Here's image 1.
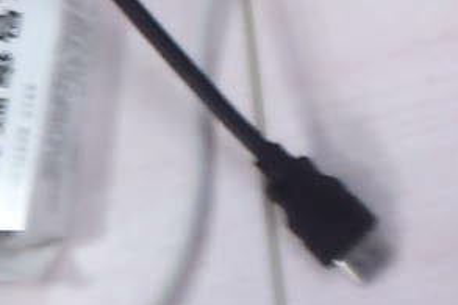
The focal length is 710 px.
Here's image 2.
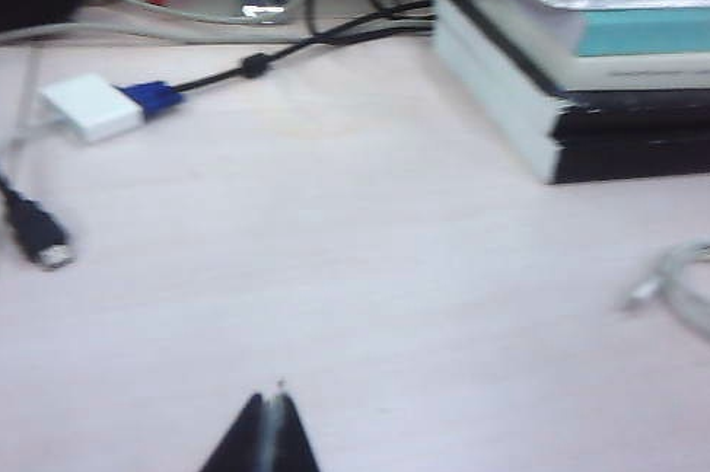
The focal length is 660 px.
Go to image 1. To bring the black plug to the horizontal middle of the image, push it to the left.
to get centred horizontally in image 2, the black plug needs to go right.
